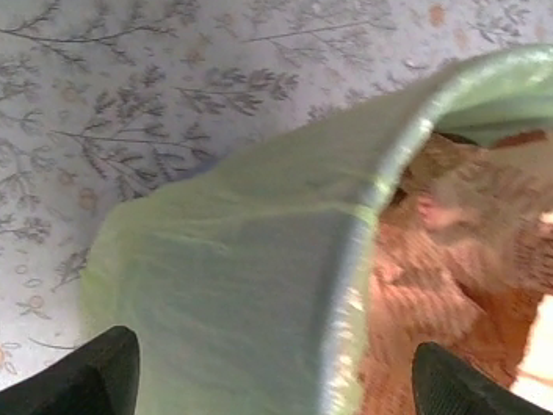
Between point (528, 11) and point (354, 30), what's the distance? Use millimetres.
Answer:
That's roughly 264 mm.
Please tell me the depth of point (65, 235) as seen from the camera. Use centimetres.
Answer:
I'd estimate 40.9 cm.
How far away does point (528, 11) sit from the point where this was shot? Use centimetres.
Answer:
Around 69.9 cm.
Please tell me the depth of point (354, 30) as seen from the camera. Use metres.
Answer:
It's about 0.552 m away.
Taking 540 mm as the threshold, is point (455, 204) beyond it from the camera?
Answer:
No.
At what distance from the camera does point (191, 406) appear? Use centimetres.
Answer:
23.1 cm or so.
